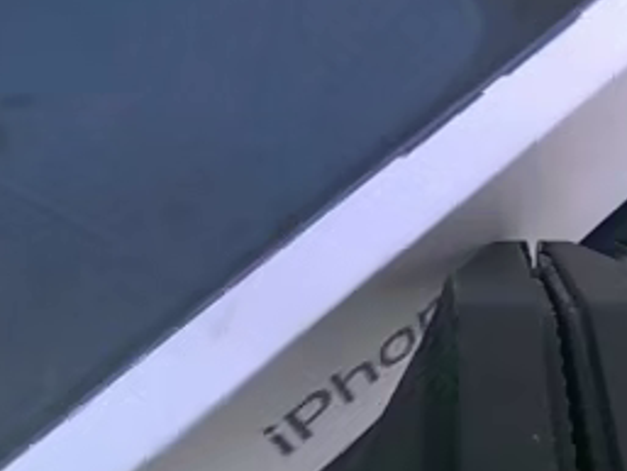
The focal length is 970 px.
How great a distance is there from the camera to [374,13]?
0.343 ft

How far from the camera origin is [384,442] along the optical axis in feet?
0.23

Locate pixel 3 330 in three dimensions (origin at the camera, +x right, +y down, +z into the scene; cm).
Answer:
(-2.9, 0.9, 9.6)

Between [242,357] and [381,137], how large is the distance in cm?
2.6

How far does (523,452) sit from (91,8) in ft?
0.25

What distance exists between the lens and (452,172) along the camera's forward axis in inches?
3.60

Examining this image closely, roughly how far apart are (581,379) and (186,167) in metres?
0.05

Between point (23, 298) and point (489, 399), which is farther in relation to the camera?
point (23, 298)

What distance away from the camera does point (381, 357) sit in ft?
0.32

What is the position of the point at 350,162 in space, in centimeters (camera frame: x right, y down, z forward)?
(0.4, -0.7, 9.6)

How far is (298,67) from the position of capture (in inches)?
4.08

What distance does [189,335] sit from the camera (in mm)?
91

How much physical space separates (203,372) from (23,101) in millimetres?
41

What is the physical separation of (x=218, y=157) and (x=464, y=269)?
0.098 feet

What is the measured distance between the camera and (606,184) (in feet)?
0.35

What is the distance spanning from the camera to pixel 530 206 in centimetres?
9.7

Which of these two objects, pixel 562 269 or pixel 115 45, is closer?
pixel 562 269

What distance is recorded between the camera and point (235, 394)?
0.09 m

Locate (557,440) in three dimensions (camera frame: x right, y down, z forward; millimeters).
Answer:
(17, 14, 64)
